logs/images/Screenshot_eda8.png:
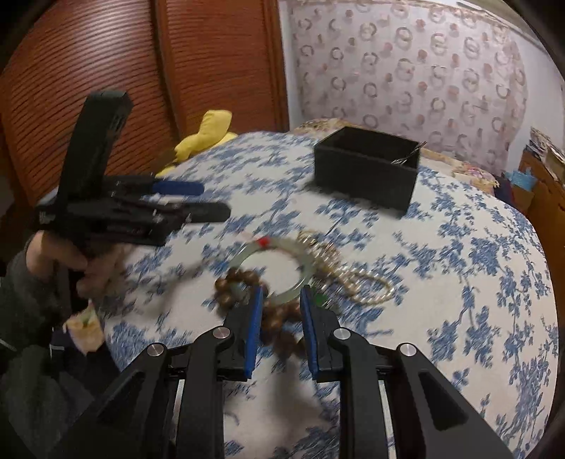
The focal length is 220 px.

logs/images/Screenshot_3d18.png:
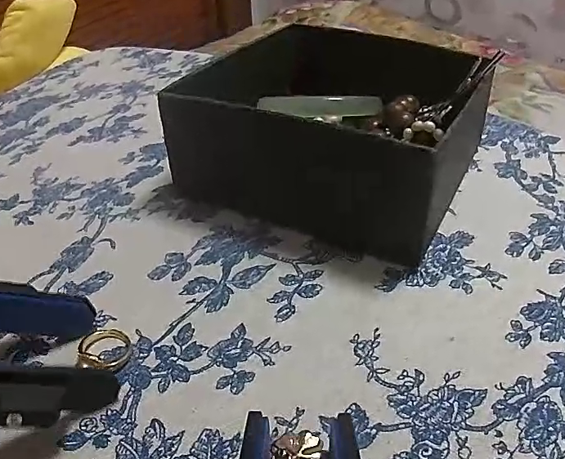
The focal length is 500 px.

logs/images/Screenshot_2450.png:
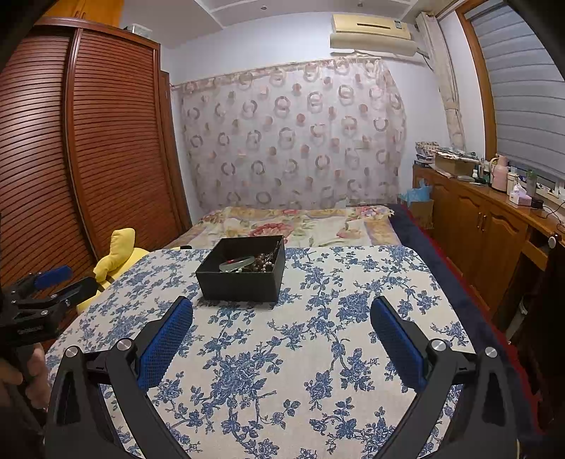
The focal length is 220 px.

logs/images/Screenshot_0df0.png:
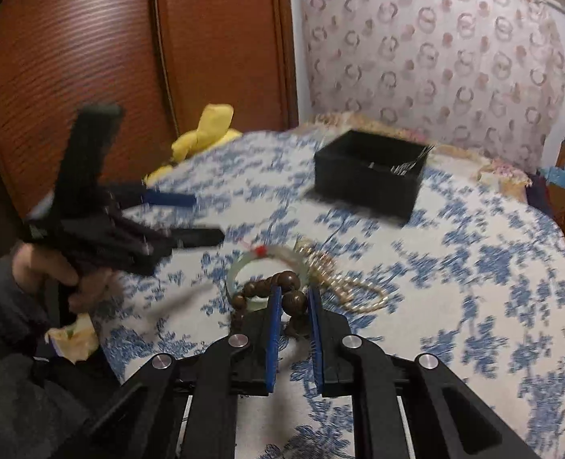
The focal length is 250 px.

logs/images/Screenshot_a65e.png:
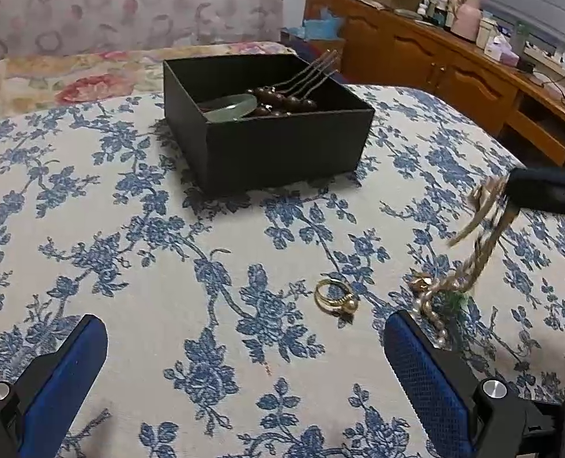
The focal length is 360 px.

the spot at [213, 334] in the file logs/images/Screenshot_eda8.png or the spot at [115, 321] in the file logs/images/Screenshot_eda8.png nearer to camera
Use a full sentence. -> Between the spot at [213, 334] in the file logs/images/Screenshot_eda8.png and the spot at [115, 321] in the file logs/images/Screenshot_eda8.png, the one closer to the camera is the spot at [213, 334] in the file logs/images/Screenshot_eda8.png.
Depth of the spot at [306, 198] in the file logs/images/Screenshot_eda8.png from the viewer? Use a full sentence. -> The z-distance from the camera to the spot at [306, 198] in the file logs/images/Screenshot_eda8.png is 10.4 inches.
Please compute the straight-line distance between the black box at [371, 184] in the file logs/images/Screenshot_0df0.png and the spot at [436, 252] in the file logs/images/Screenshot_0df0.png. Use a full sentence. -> The distance separating the black box at [371, 184] in the file logs/images/Screenshot_0df0.png and the spot at [436, 252] in the file logs/images/Screenshot_0df0.png is roughly 4.1 inches.
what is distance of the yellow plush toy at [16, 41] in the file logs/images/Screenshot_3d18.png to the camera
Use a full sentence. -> The yellow plush toy at [16, 41] in the file logs/images/Screenshot_3d18.png lies at roughly 23.2 inches from the camera.
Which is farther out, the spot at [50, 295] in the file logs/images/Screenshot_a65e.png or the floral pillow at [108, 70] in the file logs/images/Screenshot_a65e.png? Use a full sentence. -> Given the spot at [50, 295] in the file logs/images/Screenshot_a65e.png and the floral pillow at [108, 70] in the file logs/images/Screenshot_a65e.png, the farther one from the lens is the floral pillow at [108, 70] in the file logs/images/Screenshot_a65e.png.
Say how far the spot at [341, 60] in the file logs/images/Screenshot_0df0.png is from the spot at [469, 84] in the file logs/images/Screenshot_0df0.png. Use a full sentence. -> The real-world distance between the spot at [341, 60] in the file logs/images/Screenshot_0df0.png and the spot at [469, 84] in the file logs/images/Screenshot_0df0.png is approximately 44.5 inches.
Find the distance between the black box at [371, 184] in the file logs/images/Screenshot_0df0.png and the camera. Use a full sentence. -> From the lens, the black box at [371, 184] in the file logs/images/Screenshot_0df0.png is about 10.5 inches away.
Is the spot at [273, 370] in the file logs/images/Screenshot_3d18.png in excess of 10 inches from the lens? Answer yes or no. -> no
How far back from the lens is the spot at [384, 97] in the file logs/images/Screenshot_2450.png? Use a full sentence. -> The scene depth at the spot at [384, 97] in the file logs/images/Screenshot_2450.png is 64.3 inches.
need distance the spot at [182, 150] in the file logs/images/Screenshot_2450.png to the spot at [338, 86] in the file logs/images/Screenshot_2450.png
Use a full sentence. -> The distance of the spot at [182, 150] in the file logs/images/Screenshot_2450.png from the spot at [338, 86] in the file logs/images/Screenshot_2450.png is about 69.8 inches.
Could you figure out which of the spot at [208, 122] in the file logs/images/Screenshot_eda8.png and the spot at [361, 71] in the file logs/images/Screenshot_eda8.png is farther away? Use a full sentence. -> Of the pair the spot at [208, 122] in the file logs/images/Screenshot_eda8.png and the spot at [361, 71] in the file logs/images/Screenshot_eda8.png, the one farther out is the spot at [361, 71] in the file logs/images/Screenshot_eda8.png.
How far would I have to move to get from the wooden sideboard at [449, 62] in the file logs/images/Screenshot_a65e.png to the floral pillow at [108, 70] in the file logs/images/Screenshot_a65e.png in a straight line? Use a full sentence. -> The distance of the wooden sideboard at [449, 62] in the file logs/images/Screenshot_a65e.png from the floral pillow at [108, 70] in the file logs/images/Screenshot_a65e.png is about 53.9 inches.
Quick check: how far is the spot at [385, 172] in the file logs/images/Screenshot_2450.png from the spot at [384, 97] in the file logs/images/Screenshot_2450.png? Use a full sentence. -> The spot at [384, 97] in the file logs/images/Screenshot_2450.png lies at a distance from the spot at [385, 172] in the file logs/images/Screenshot_2450.png of about 30.8 inches.
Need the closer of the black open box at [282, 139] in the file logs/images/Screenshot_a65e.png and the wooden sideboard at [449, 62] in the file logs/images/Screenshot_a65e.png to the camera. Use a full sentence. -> Between the wooden sideboard at [449, 62] in the file logs/images/Screenshot_a65e.png and the black open box at [282, 139] in the file logs/images/Screenshot_a65e.png, the nearer to the camera turns out to be the black open box.
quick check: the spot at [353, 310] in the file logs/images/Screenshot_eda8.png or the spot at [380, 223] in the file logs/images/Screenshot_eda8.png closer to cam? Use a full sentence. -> Of the spot at [380, 223] in the file logs/images/Screenshot_eda8.png and the spot at [353, 310] in the file logs/images/Screenshot_eda8.png, the one nearer the lens is the spot at [353, 310] in the file logs/images/Screenshot_eda8.png.
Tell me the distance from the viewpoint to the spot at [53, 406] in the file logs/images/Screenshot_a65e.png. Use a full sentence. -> Along the camera's viewing axis, the spot at [53, 406] in the file logs/images/Screenshot_a65e.png is 2.6 inches out.
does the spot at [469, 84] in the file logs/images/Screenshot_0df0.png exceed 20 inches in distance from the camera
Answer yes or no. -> yes
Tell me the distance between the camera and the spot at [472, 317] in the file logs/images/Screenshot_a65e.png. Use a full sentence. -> The camera is separated from the spot at [472, 317] in the file logs/images/Screenshot_a65e.png by 7.7 inches.
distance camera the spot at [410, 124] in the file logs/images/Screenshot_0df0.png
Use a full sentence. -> In camera coordinates, the spot at [410, 124] in the file logs/images/Screenshot_0df0.png has a depth of 70.0 inches.
